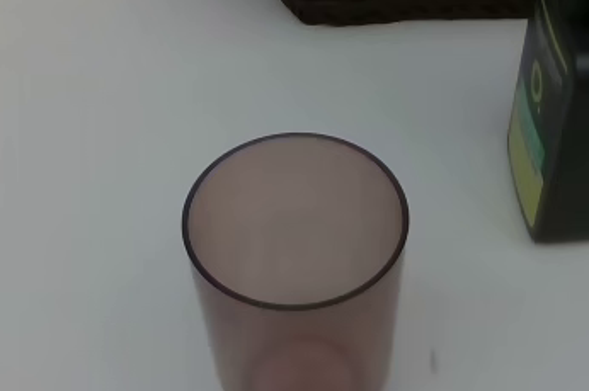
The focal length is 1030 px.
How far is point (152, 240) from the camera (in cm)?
43.8
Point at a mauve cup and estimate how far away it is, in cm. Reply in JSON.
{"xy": [295, 218], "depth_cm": 36.2}
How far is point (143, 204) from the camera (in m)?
0.450
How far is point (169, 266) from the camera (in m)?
0.431
